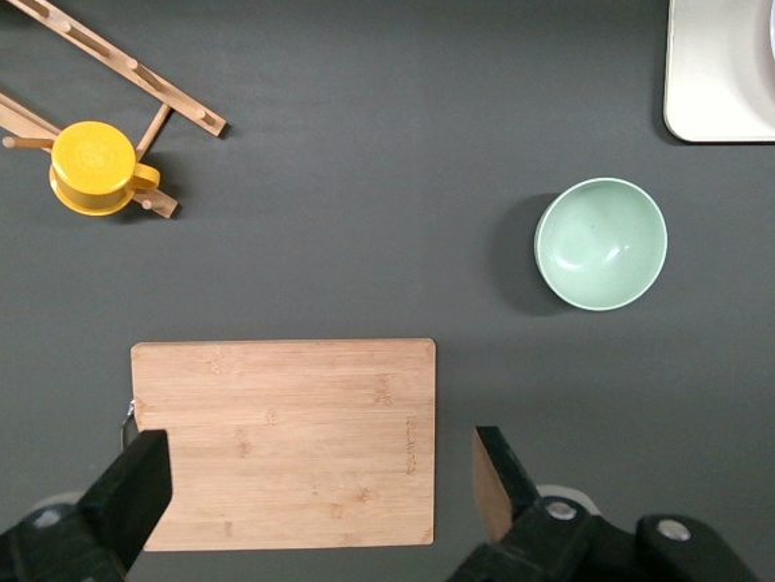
Is the wooden cutting board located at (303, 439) at a distance of less than 25 centimetres from the tips of the gripper fingers?
No
Is the yellow cup at a distance of less than 60 centimetres from the tips of the gripper fingers?
Yes
